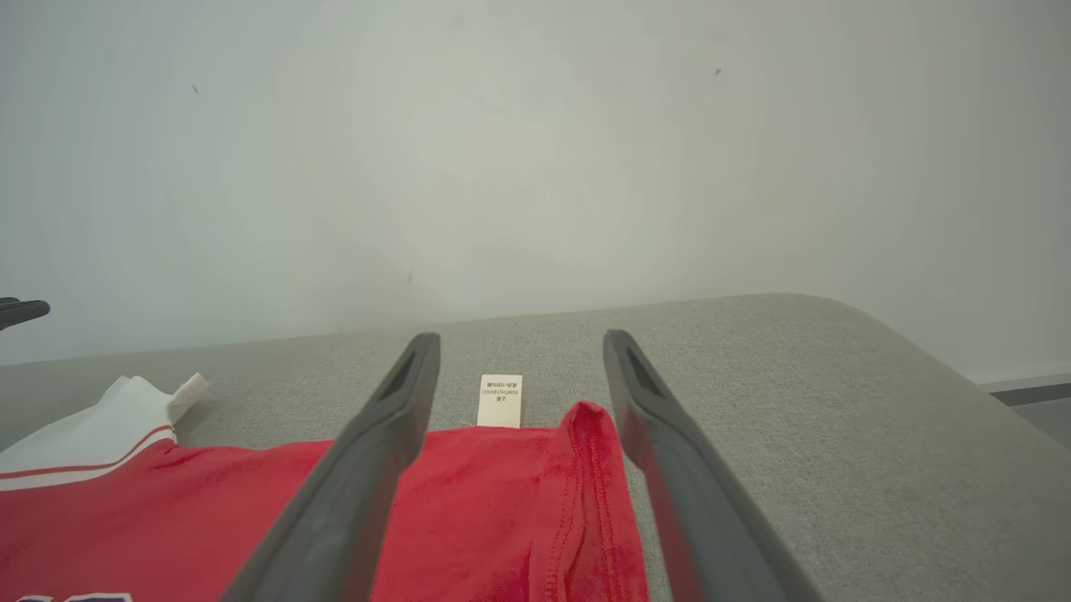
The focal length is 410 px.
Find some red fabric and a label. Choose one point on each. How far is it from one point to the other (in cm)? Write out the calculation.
Red fabric: at (511, 529), depth ≈ 18.6 cm
Label: at (499, 385), depth ≈ 25.0 cm
Gap across the image ≈ 5.9 cm
Depth gap = 25.0 - 18.6 = 6.4 cm
Distance = sqrt(gap across the image^2 + depth gap^2) = sqrt(5.9^2 + 6.4^2) = 8.7 cm
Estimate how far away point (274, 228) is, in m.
0.499
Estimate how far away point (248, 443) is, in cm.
25.4
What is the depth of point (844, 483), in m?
0.203
